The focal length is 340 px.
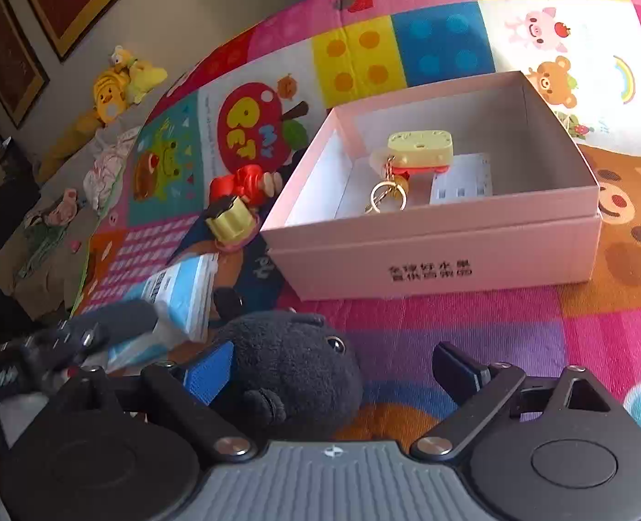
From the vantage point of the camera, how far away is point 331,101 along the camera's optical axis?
1.199 feet

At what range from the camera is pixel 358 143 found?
0.348m

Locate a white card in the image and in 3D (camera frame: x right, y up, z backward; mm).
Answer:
(464, 179), at (110, 62, -241)

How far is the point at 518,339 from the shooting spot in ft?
0.521

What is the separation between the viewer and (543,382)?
74 mm

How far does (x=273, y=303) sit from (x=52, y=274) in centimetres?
130.6

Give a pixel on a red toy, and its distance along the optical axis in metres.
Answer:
(244, 182), 0.354 metres

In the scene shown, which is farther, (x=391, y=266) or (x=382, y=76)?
(x=382, y=76)

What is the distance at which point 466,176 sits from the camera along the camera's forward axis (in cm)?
24.3

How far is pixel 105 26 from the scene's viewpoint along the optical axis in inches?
42.03

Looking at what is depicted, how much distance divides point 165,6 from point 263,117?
118.1 cm

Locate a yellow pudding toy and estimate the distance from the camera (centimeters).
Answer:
[230, 223], 33.4 centimeters

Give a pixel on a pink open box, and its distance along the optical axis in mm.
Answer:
(439, 257), 178 mm

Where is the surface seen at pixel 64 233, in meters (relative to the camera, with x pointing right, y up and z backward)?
(-1.205, 0.127, -1.271)

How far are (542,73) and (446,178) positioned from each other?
7.33 inches

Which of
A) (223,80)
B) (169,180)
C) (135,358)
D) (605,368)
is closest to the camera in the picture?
(605,368)

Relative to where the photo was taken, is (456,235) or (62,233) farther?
(62,233)

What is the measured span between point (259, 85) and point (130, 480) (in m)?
0.443

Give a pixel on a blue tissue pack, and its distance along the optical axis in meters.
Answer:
[182, 290], 0.261 meters

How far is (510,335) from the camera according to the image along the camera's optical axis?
0.536ft

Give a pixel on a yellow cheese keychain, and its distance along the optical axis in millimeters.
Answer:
[421, 150], 253 millimeters

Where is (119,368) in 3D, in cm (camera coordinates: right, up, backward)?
(-18.3, -9.7, -26.1)

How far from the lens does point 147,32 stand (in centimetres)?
108.5
